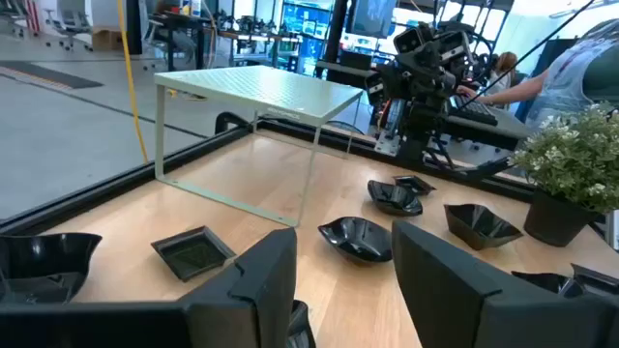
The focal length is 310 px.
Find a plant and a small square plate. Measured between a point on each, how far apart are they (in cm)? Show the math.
Plant: at (568, 156), depth ~ 42.4 cm
Small square plate: at (194, 251), depth ~ 32.6 cm
Difference in the image plane ~ 48.5 cm
Depth difference = 42.4 - 32.6 = 9.8 cm
Straight-line distance = sqrt(difference in the image plane**2 + depth difference**2) = sqrt(48.5**2 + 9.8**2) = 49.5 cm
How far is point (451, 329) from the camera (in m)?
0.069
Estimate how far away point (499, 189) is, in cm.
65.7
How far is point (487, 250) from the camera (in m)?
0.447
